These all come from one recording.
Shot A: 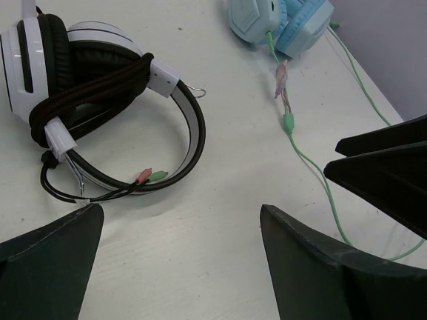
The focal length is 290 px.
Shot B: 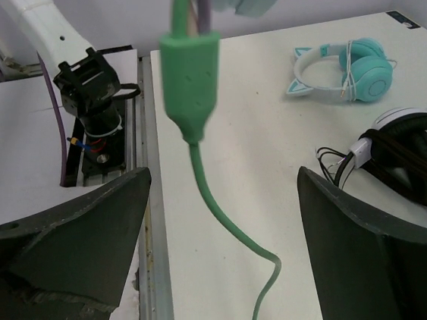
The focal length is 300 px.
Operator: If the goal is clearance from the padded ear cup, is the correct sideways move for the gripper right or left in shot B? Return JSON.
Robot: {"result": "left"}
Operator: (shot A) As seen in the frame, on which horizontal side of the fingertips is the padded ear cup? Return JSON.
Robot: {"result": "left"}
